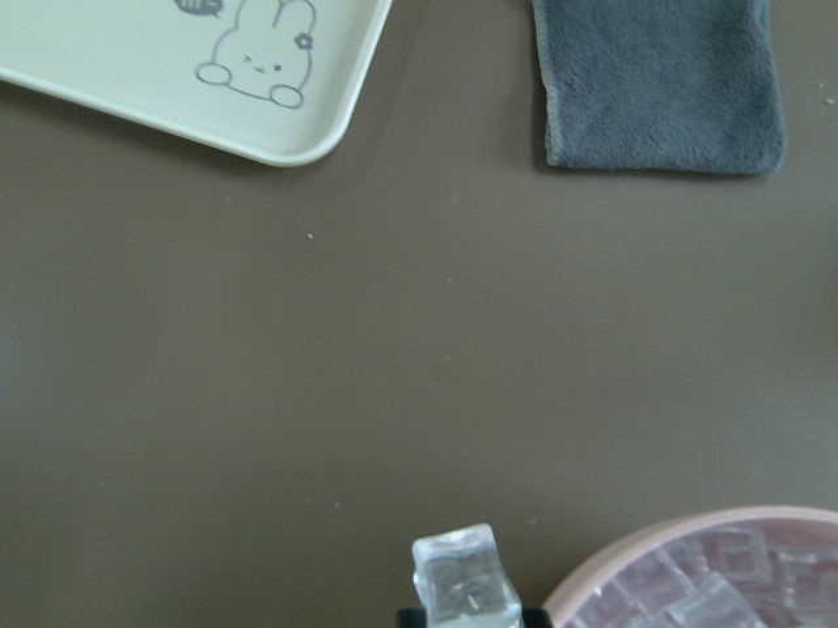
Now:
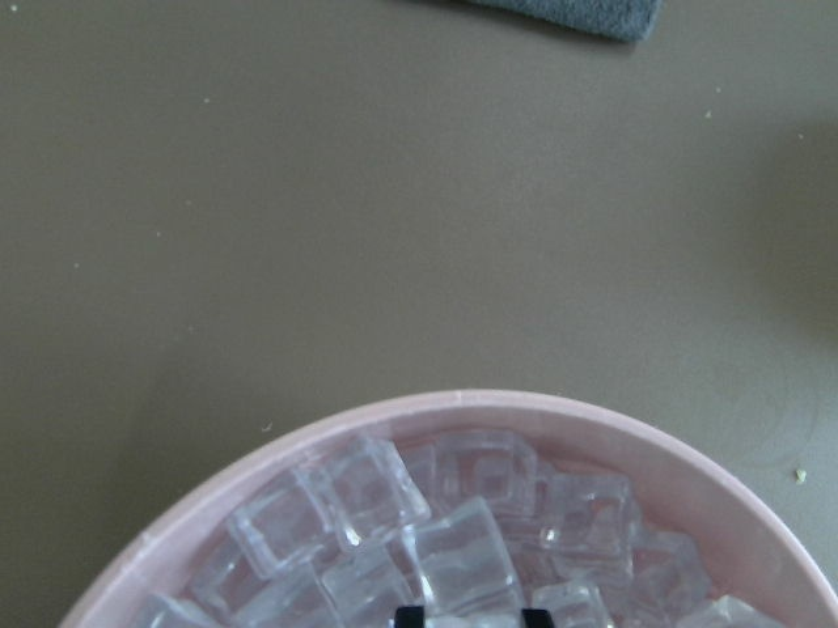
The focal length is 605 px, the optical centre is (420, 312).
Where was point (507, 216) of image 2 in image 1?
[687, 331]
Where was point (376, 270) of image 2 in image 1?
[591, 388]
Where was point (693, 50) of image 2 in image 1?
[819, 167]
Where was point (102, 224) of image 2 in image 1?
[391, 382]
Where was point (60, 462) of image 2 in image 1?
[390, 560]
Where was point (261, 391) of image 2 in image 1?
[521, 493]
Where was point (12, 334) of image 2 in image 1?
[344, 470]
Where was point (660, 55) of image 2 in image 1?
[792, 177]
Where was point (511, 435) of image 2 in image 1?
[745, 523]
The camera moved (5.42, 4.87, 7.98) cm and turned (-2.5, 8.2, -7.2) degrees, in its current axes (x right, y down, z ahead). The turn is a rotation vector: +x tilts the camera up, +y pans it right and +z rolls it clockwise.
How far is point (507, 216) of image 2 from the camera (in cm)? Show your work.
Same point in image 1: (687, 331)
Lens distortion: small
Without the rotation = (687, 331) rotated by (2.5, -8.2, 7.2) degrees = (586, 331)
Shift in y = 331 - 216 = 115 px
Pixels from centre = 331 - 312 = 19 px
Depth = (focal length * move down - pixels from centre * move ahead) / shift = (605 * 4.87 - 19 * 7.98) / 115 = (2946.35 - 151.62) / 115 = 2794.73 / 115 = 24.3 cm
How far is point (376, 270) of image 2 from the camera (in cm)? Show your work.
Same point in image 1: (591, 388)
Lens distortion: small
Without the rotation = (591, 388) rotated by (2.5, -8.2, 7.2) degrees = (491, 374)
Shift in x = 491 - 376 = 115 px
Pixels from centre = 491 - 420 = 71 px
Depth = (focal length * move right - pixels from centre * move ahead) / shift = (605 * 5.42 - 71 * 7.98) / 115 = (3279.1 - 566.58) / 115 = 2712.52 / 115 = 23.6 cm
